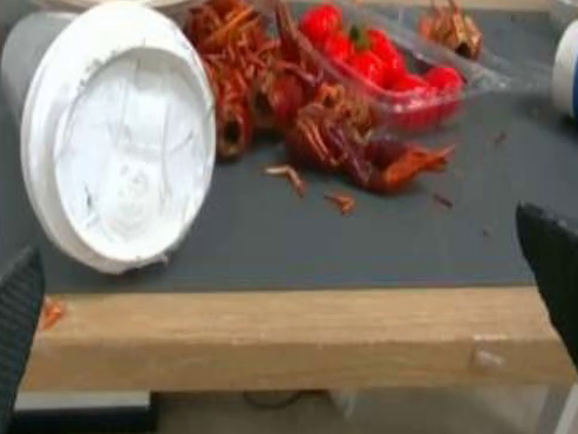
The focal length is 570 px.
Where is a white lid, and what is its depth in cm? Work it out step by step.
Position in the image: (119, 117)
Edge pixels: (22, 136), (213, 136)
Span in the image = 213 - 22 = 191 px
True span: about 8.9 cm
Distance = focal length * true span / span in the image = 570 * 8.9 / 191 = 26.6 cm
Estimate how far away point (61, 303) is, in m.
0.27
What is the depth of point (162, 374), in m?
0.26
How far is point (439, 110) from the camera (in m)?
0.40
